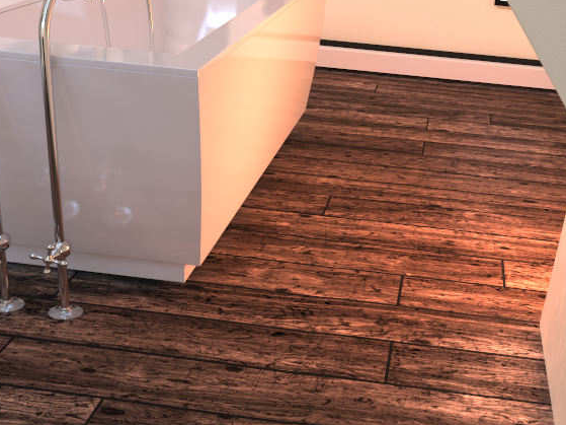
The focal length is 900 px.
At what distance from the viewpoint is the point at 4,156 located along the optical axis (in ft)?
7.45

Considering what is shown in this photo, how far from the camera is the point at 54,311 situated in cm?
232

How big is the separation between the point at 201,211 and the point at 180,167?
14 cm

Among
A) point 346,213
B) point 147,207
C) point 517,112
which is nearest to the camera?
point 147,207

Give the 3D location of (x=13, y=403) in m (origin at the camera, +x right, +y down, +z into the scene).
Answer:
(-0.58, 0.41, 1.94)

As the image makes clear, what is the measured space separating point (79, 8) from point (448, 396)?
1.90 m

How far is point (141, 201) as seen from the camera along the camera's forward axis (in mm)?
2285

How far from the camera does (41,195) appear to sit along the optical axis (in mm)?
2336

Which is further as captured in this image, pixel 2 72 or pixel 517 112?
pixel 517 112

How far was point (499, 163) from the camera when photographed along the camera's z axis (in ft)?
12.3

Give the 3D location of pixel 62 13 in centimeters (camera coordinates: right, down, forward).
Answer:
(-71, -64, 302)

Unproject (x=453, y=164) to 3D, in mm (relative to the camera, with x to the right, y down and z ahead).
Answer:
(703, -196, 3702)

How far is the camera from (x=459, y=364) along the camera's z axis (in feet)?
7.13

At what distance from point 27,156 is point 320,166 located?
60.3 inches

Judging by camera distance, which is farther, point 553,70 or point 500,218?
point 500,218

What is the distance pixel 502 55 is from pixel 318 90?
1.23 metres

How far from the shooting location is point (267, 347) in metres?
2.21

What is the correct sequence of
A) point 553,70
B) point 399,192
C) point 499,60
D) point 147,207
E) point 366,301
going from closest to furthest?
point 553,70
point 147,207
point 366,301
point 399,192
point 499,60

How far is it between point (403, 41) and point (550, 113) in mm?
1100

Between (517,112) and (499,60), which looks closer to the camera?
(517,112)

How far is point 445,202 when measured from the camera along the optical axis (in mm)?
3269

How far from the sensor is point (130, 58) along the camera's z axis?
2.10m

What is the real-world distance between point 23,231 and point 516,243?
1.54 meters
